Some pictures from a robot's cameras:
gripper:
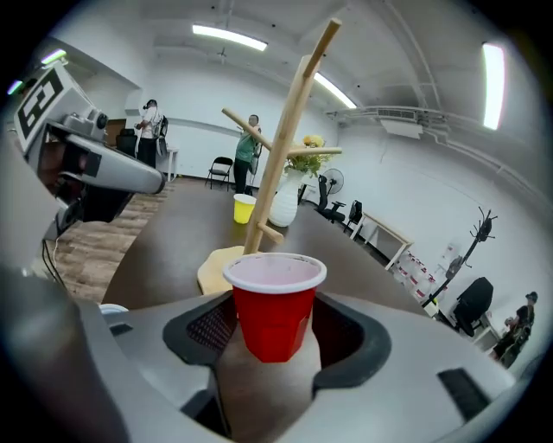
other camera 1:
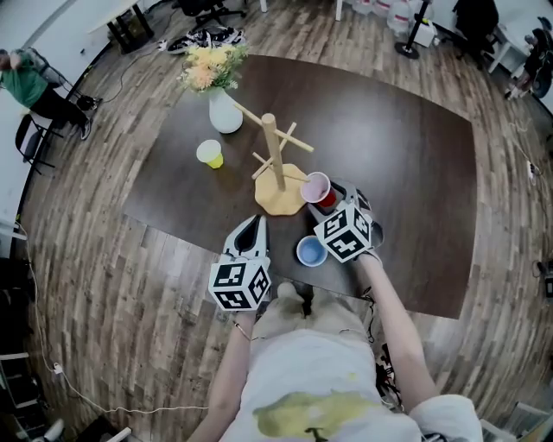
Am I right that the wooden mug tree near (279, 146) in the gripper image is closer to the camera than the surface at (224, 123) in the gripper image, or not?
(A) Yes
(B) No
A
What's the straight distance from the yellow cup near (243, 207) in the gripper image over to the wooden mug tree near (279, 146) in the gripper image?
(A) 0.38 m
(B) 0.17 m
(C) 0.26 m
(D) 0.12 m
C
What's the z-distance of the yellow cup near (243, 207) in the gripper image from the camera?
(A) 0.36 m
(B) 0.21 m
A
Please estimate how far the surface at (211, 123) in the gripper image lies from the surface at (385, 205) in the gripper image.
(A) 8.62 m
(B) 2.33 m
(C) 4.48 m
C
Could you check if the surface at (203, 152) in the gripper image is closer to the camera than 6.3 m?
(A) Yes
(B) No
A
